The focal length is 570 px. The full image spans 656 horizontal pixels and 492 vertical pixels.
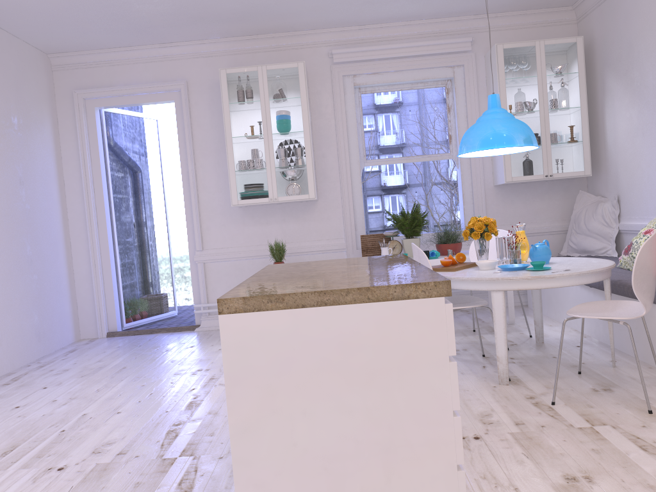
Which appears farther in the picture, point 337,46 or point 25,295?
point 337,46

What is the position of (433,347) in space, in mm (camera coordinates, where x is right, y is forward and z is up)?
(294, 1583, -283)

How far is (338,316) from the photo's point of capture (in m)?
1.58

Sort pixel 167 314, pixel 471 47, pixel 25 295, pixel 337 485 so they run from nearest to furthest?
pixel 337 485, pixel 25 295, pixel 471 47, pixel 167 314

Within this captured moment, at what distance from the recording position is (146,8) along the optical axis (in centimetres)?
479

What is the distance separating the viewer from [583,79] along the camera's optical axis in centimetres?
533

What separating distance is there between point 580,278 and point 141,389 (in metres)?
2.86

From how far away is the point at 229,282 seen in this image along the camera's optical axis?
19.3 ft

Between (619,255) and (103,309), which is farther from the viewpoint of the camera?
(103,309)

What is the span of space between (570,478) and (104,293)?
503cm

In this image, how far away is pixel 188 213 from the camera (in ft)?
19.4

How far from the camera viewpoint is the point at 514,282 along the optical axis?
126 inches

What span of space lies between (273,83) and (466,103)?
1.97 metres

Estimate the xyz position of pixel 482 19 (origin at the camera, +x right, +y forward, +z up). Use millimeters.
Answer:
(1545, 5674, 2262)

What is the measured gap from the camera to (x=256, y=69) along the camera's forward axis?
5382 millimetres

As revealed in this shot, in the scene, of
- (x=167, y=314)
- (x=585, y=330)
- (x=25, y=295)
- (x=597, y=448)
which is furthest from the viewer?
(x=167, y=314)

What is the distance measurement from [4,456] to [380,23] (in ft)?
15.8

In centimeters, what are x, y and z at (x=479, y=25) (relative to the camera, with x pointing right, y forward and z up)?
(152, 570, 221)

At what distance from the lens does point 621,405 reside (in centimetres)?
280

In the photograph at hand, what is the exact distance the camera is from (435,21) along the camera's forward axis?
5656 millimetres

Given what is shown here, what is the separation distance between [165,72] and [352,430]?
16.7ft

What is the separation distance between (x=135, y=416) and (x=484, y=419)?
6.38 feet
